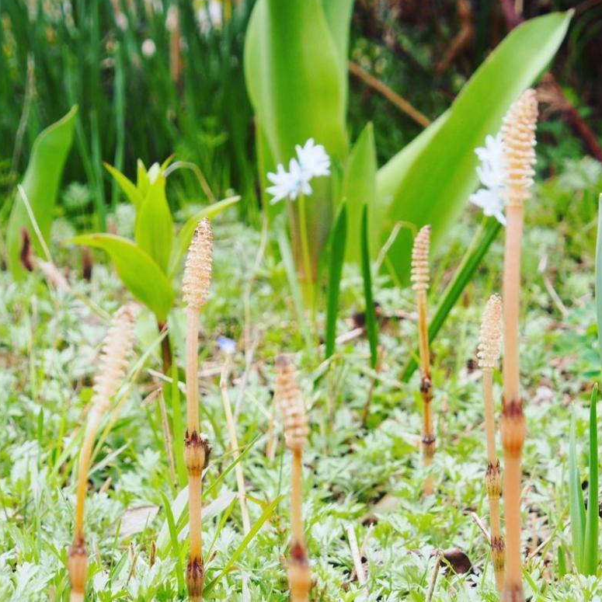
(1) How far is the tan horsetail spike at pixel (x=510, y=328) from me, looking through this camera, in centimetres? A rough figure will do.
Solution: 39 cm.
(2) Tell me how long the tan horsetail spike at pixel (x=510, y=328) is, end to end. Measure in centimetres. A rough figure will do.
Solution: 14 cm.
